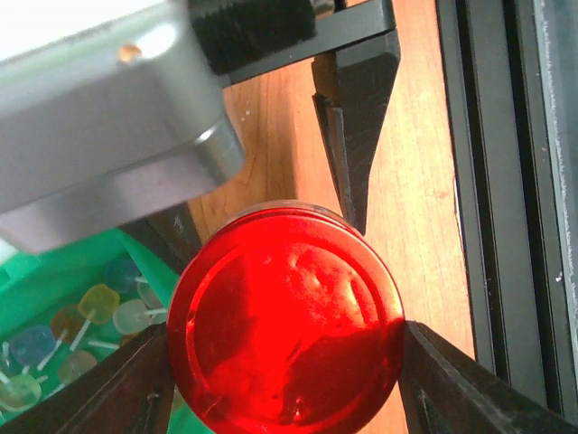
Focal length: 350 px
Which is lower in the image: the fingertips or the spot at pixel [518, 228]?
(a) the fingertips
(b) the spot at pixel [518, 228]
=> (a)
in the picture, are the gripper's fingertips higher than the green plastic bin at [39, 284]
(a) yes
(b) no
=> (b)
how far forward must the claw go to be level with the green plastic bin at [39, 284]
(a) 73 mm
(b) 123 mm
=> (a)
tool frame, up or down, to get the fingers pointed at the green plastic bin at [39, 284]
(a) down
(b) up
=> (a)
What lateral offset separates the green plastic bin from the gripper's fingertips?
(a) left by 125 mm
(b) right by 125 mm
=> (a)
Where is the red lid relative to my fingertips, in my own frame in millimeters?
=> Left by 1 mm; up by 9 mm; back by 1 mm.
